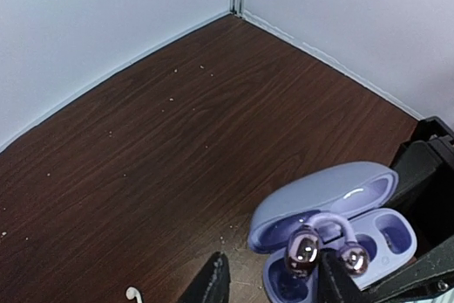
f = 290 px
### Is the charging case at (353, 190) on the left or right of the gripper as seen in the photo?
right

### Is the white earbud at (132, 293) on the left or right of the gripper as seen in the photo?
left

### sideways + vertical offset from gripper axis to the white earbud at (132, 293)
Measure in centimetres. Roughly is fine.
left by 19, down by 26

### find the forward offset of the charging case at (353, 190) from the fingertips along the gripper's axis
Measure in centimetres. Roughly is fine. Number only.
2

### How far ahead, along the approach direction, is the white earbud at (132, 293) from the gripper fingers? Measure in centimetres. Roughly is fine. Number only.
12

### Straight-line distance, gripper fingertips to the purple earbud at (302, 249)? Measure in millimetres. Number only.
13

